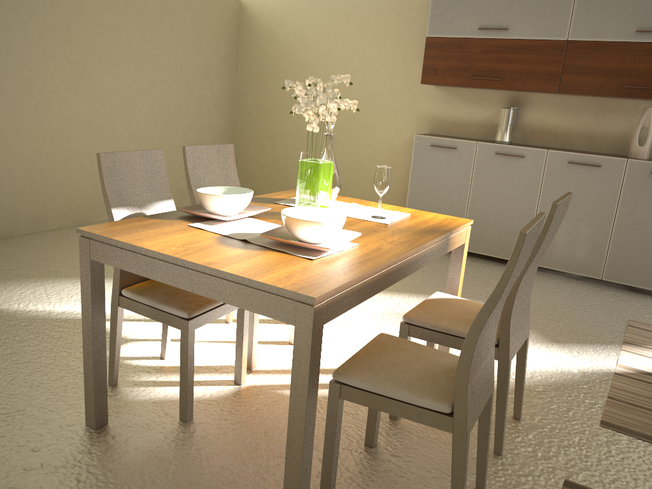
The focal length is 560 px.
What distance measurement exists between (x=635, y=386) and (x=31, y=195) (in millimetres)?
4464

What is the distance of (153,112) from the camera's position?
5.49 metres

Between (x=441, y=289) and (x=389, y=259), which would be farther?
(x=441, y=289)

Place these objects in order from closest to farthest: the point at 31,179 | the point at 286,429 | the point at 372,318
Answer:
the point at 286,429 < the point at 372,318 < the point at 31,179

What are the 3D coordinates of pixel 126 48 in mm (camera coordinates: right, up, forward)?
(-1795, 1766, 5078)

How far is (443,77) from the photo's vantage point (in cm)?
488

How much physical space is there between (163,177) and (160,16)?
3.46m

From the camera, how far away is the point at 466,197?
4.97 m

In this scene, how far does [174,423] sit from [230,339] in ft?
2.68

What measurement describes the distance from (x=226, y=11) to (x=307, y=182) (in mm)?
4438

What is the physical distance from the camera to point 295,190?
308 centimetres

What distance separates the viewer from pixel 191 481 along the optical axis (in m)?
1.93

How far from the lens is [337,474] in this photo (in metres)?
2.03

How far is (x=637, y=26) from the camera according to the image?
408 centimetres

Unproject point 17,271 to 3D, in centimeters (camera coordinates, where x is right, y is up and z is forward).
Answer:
(-207, -18, 378)

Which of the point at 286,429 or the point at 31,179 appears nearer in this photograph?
the point at 286,429

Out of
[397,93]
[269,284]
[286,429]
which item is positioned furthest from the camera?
[397,93]

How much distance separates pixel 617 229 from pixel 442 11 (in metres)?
2.29

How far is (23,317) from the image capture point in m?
3.10

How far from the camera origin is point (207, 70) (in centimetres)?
599

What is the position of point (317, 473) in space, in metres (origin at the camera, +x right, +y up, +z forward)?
(-0.03, -0.82, 2.03)

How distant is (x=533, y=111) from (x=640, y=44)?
3.17 ft
